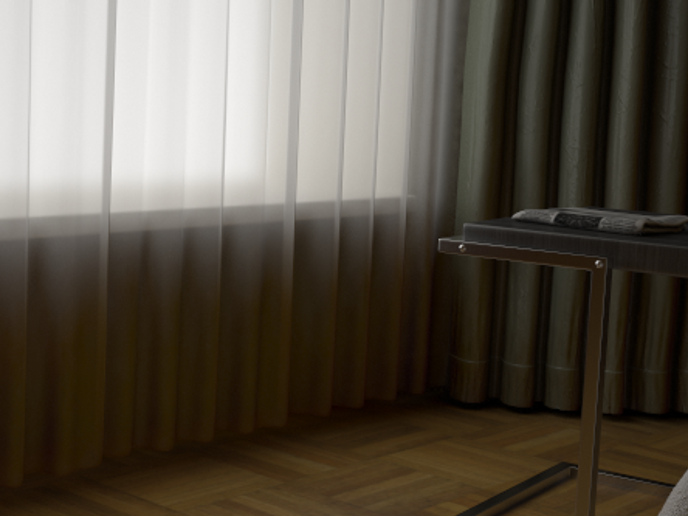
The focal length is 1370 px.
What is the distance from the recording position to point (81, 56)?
226cm

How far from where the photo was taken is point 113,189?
7.90 ft

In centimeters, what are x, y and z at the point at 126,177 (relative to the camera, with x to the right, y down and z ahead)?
(-38, -14, 241)

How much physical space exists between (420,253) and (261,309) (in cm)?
51

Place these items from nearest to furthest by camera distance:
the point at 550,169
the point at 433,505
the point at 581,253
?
1. the point at 581,253
2. the point at 433,505
3. the point at 550,169

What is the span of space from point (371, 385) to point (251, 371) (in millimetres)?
428

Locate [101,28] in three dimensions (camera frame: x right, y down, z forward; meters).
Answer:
(-0.41, -0.39, 2.30)

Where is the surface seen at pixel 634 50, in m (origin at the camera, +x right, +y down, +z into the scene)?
(0.63, -0.45, 2.98)

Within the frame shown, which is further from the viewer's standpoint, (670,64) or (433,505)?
(670,64)

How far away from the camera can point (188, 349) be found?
8.46 feet

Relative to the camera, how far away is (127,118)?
2394 millimetres

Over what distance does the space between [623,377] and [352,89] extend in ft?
2.92

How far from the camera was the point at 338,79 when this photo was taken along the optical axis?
2.75 metres

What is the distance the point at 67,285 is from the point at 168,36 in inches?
19.2

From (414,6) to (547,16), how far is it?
0.31m

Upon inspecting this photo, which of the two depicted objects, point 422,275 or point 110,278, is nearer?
point 110,278

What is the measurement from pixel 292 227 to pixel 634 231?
32.8 inches

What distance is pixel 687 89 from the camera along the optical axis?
3010 millimetres

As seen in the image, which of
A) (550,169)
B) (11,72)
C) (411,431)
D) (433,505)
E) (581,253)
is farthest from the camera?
(550,169)

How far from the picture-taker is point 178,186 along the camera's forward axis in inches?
97.0

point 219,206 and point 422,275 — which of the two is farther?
point 422,275

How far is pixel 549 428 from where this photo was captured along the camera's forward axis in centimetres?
299

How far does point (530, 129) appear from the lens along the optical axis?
304 cm
